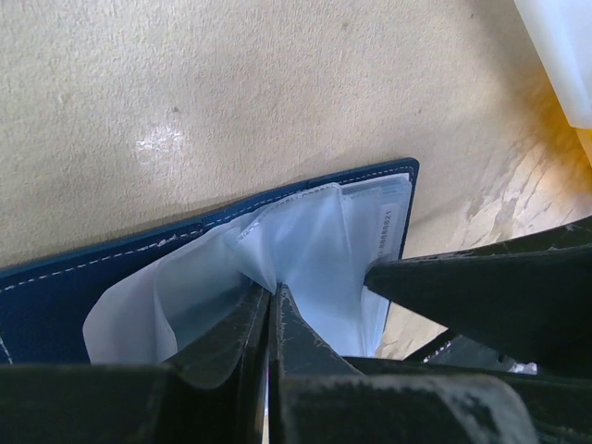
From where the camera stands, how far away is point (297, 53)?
121mm

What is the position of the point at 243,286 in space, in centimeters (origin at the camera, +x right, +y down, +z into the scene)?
(-1.9, 2.3, 14.0)

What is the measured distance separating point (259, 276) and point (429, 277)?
6.6 cm

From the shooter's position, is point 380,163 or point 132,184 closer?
point 132,184

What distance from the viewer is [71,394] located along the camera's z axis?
0.032 meters

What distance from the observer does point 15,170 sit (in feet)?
0.294

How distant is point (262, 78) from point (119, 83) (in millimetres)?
40

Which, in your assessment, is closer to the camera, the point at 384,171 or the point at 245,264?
the point at 245,264

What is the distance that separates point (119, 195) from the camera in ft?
0.350

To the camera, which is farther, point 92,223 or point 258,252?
point 258,252

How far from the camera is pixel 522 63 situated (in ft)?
0.649

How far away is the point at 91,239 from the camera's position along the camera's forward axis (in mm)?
107

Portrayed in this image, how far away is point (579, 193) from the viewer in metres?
0.340

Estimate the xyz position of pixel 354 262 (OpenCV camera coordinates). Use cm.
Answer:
(2.4, 1.7, 16.4)

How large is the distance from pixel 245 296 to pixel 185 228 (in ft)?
0.093

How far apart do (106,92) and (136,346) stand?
0.077m

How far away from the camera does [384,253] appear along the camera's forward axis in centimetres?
17.4
